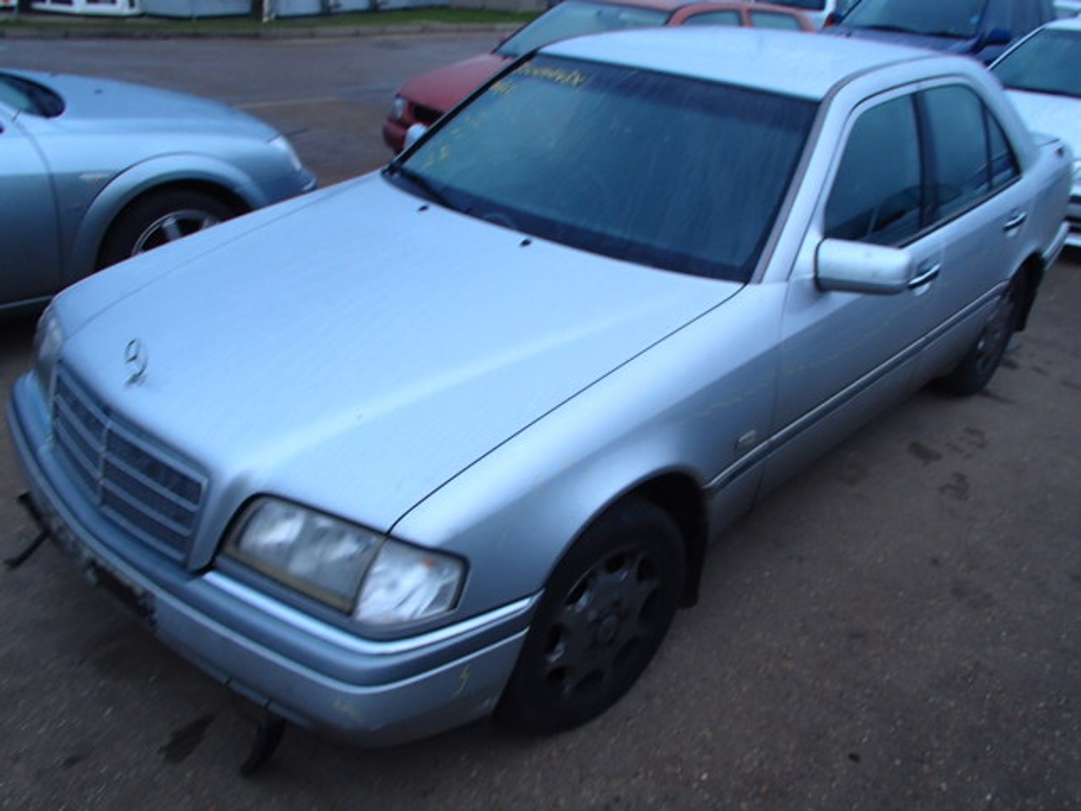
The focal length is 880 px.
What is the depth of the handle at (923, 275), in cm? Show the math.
Endpoints: (907, 285), (940, 271)
Actual span ≈ 11.2 cm
Apparent span = √((940 - 907)² + (285 - 271)²) = 36 px
Depth = focal length × actual span / apparent span = 880 × 11.2 / 36 = 273.8 cm
